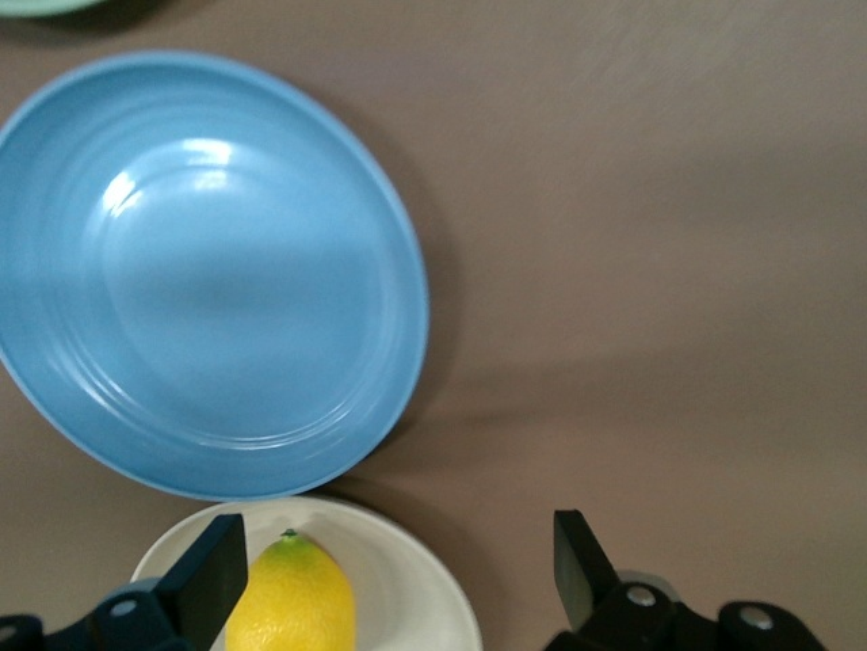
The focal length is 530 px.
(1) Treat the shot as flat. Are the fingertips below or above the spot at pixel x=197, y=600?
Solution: Above
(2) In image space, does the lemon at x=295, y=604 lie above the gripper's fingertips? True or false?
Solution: False
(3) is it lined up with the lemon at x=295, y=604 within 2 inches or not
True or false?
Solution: False
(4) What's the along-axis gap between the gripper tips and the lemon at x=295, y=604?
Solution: Approximately 2.9 inches
